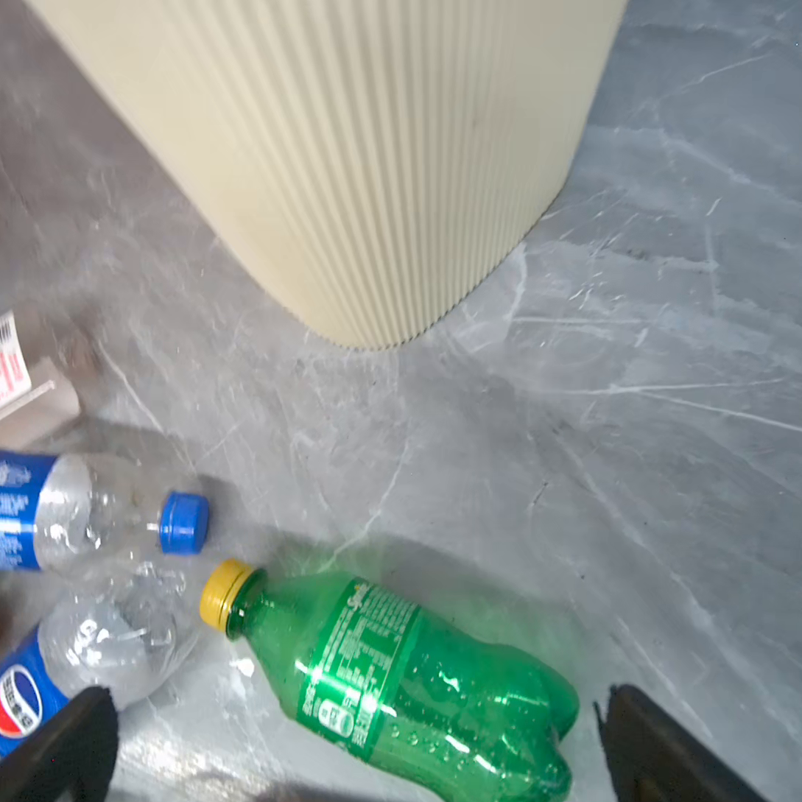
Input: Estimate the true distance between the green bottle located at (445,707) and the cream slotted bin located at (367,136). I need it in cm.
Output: 18.3 centimeters
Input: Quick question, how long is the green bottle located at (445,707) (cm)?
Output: 15.8 centimeters
